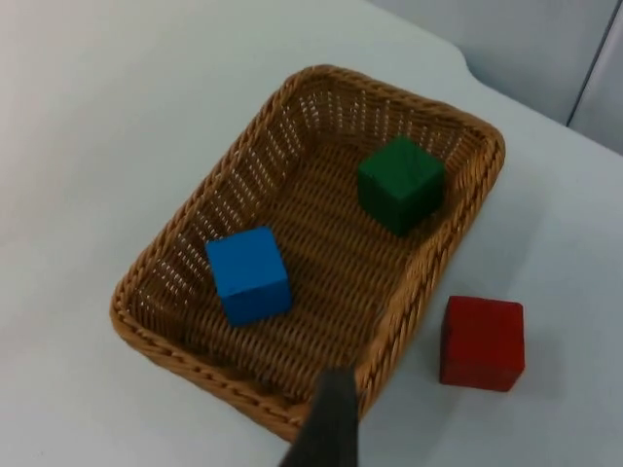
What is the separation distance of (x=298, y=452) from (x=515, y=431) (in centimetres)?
36.9

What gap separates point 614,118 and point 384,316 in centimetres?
30.3

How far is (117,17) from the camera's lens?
0.68 meters

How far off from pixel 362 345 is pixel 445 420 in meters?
0.08

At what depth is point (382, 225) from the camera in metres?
0.49

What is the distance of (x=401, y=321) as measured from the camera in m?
0.39

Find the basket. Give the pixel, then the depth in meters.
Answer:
(200, 208), 0.450 meters

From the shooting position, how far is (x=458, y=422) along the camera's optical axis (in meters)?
0.42

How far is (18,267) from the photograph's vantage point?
0.51 m

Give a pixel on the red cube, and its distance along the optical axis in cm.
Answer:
(482, 342), 39.4 cm

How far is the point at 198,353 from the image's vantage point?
1.437 ft

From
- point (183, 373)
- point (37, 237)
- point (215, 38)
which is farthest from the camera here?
point (215, 38)

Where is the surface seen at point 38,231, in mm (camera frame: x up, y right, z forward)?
(17, -239, 526)

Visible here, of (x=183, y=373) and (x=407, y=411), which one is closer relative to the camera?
(x=183, y=373)

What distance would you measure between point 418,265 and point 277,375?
13.0 centimetres

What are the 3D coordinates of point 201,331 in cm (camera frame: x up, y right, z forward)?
(-6.2, -8.2, 45.1)

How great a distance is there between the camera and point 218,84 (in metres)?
0.61

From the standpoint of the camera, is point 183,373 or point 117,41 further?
point 117,41

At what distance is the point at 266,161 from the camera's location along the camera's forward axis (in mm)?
501
